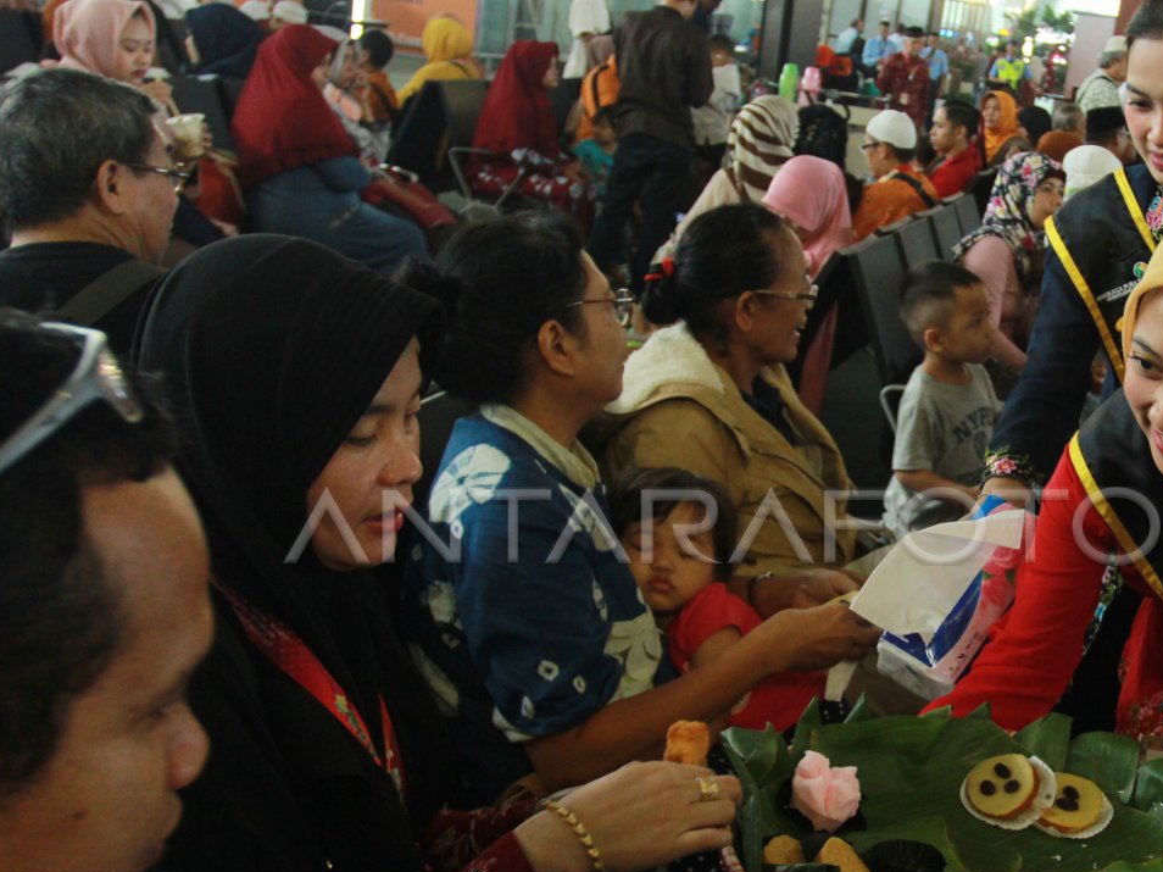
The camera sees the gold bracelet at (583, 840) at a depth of 1.64 metres.
